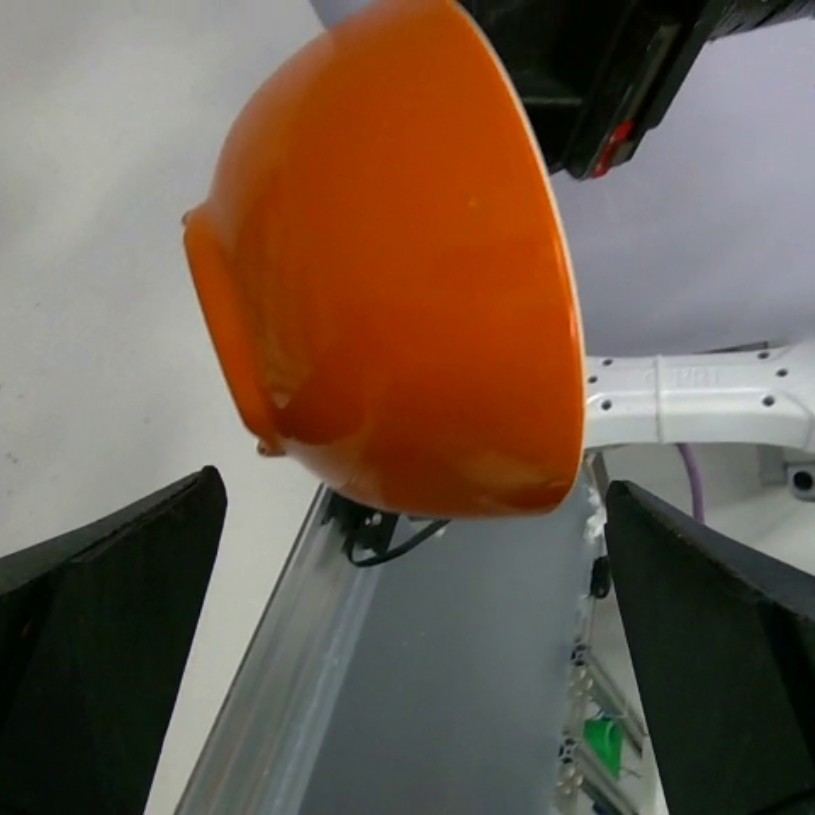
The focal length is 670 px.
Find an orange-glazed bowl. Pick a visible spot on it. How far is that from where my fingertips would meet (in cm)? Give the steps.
Where the fingertips would meet: at (412, 491), depth ~ 14.9 cm
Orange-glazed bowl: at (376, 245), depth ~ 10.3 cm
Forward = object depth - fingertip depth = 10.3 - 14.9 = -4.6 cm
Right of the fingertips ~ -0.4 cm
Down from the fingertips ~ -4.4 cm
Straight-line distance = sqrt(forward**2 + right**2 + down**2) = sqrt((-4.6)**2 + (-0.4)**2 + (-4.4)**2) = 6.4 cm
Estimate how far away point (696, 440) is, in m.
0.443
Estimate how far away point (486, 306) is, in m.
0.102
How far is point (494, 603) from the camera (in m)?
0.700
